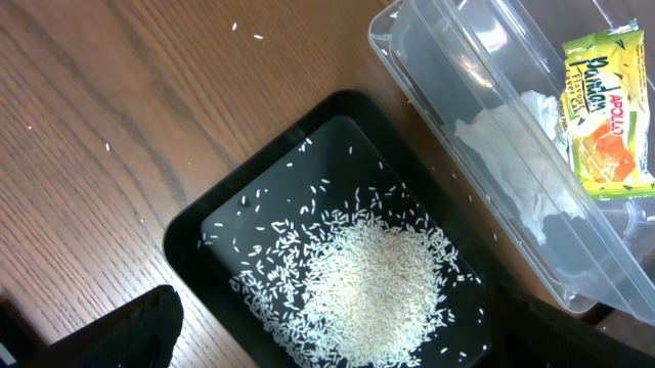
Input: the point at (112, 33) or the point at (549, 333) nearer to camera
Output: the point at (549, 333)
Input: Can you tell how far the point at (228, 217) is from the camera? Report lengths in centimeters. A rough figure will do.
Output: 27 centimetres
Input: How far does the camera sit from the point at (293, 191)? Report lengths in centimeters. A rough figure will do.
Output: 28 centimetres
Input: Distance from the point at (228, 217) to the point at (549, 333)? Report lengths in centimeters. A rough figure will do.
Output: 24 centimetres
